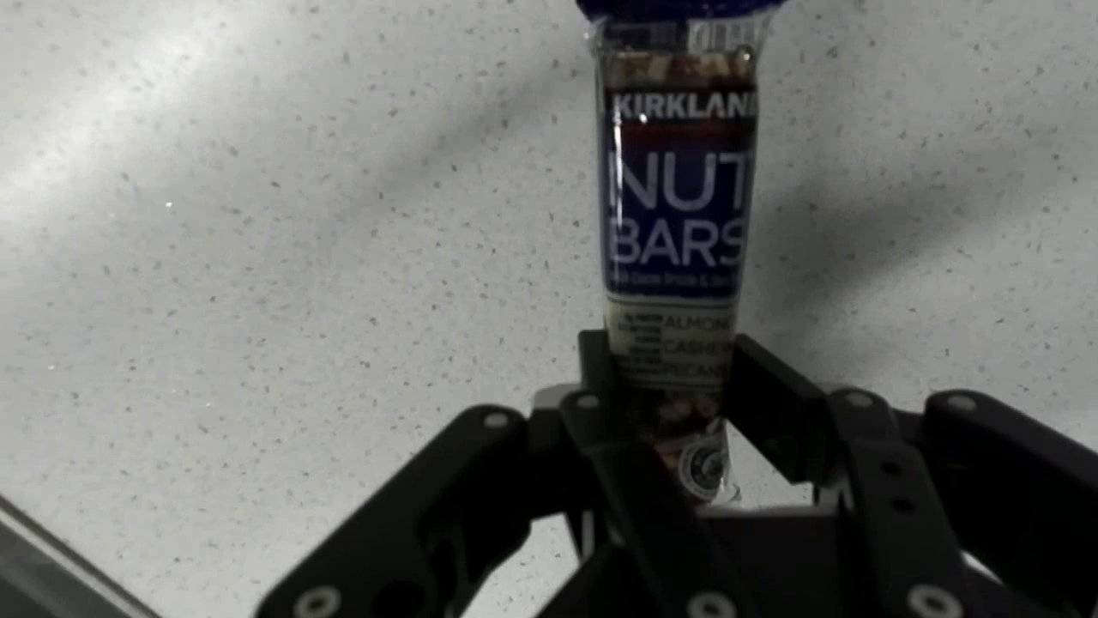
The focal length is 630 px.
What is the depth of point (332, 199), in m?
0.22
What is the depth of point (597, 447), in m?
0.10
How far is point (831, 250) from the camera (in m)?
0.23
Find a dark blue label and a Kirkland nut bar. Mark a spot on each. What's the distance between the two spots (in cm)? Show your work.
Dark blue label: at (676, 172), depth ≈ 12.6 cm
Kirkland nut bar: at (676, 48), depth ≈ 11.9 cm
Offset across the image ≈ 2.2 cm
Depth offset = 12.6 - 11.9 = 0.7 cm
Total distance = √(offset across the image² + depth offset²) = √(2.2² + 0.7²) = 2.3 cm
